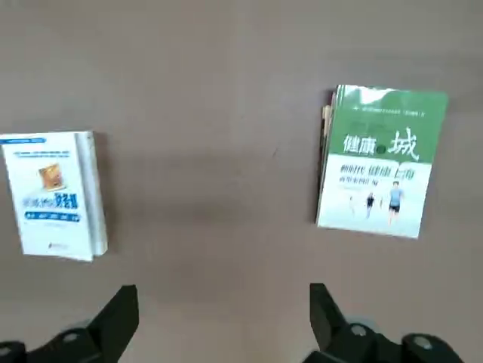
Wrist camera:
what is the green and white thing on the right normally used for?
reading
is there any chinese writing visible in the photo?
yes, there's chinese writing on the covers.
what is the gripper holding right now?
nothing, it's empty
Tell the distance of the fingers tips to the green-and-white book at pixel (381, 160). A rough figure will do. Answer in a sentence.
The Euclidean distance from the gripper fingertips to the green-and-white book at pixel (381, 160) is 0.41 m.
